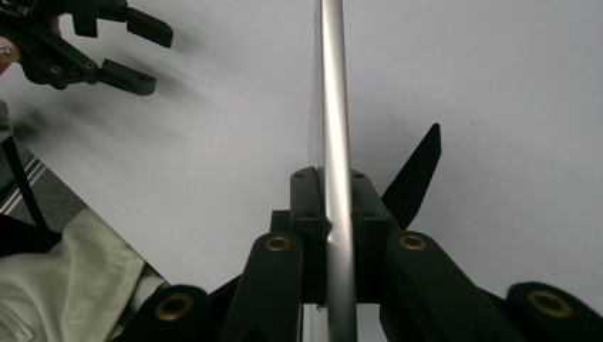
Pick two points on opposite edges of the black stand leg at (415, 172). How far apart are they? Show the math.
Actual span ≈ 2.4 cm
Edges: (404, 164), (429, 183)
Apparent span = √((429 - 404)² + (183 - 164)²) = 31 px
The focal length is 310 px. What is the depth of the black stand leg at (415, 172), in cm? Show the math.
Depth = focal length × actual span / apparent span = 310 × 2.4 / 31 = 24.0 cm
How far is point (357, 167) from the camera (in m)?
0.26
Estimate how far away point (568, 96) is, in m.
0.24
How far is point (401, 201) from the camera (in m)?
0.24
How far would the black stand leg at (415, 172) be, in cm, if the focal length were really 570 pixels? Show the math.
Depth = focal length × actual span / apparent span = 570 × 2.4 / 31 = 44.1 cm
